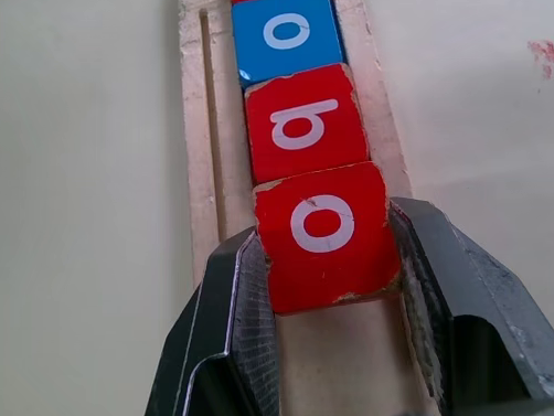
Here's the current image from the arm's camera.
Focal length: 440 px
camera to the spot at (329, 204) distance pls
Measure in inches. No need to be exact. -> 4
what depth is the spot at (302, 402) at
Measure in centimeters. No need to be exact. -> 10
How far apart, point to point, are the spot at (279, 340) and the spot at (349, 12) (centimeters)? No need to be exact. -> 10
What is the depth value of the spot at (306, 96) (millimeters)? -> 119
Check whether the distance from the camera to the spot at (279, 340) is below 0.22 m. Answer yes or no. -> Yes
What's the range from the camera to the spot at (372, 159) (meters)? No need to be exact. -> 0.12
